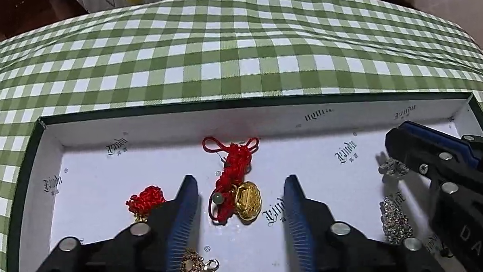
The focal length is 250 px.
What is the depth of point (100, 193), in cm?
13.1
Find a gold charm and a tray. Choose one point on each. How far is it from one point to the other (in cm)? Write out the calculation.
Gold charm: at (246, 197), depth ≈ 12.6 cm
Tray: at (85, 163), depth ≈ 14.2 cm
Gap across the image ≈ 10.8 cm
Depth gap = 14.2 − 12.6 = 1.6 cm
Straight-line distance = √(gap across the image² + depth gap²) = √(10.8² + 1.6²) = 10.9 cm
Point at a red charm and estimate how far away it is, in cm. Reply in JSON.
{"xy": [240, 153], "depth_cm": 14.2}
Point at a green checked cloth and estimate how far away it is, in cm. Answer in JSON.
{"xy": [318, 41], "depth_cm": 20.0}
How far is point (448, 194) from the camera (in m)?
0.065
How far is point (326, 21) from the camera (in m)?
0.273
